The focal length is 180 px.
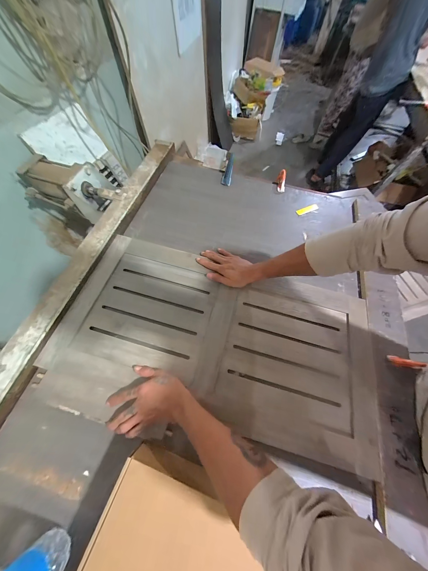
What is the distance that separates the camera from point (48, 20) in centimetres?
52.9

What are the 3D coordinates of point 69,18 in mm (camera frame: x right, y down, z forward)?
(-450, -832, 576)

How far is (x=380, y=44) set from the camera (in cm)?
108.3

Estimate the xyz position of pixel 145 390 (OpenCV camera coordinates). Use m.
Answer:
(-0.137, 0.210, 0.371)

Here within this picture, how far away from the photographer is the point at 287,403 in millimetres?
416

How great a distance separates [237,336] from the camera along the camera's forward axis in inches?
18.64

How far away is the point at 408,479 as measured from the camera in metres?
0.355

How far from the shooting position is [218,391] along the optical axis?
0.416 metres

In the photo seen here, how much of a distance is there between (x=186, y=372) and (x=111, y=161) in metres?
1.016

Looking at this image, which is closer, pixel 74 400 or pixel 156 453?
pixel 156 453

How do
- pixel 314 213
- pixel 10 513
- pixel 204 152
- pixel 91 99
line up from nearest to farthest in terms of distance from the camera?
1. pixel 10 513
2. pixel 314 213
3. pixel 91 99
4. pixel 204 152

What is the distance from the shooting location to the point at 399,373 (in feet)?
1.411

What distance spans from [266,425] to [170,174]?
2.855ft

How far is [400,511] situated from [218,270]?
0.590m

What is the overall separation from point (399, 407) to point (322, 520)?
386mm

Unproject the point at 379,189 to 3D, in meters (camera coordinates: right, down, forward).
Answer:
(1.117, -0.648, 1.249)

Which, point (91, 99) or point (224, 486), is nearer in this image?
point (224, 486)

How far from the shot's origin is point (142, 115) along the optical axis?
40.25 inches

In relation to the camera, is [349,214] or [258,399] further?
[349,214]

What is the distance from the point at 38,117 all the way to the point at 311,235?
106.4 cm

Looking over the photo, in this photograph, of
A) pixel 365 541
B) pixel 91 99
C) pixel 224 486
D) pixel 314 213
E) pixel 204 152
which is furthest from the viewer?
pixel 204 152

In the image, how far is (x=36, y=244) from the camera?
798 mm

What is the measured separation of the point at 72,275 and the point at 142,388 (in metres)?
0.366
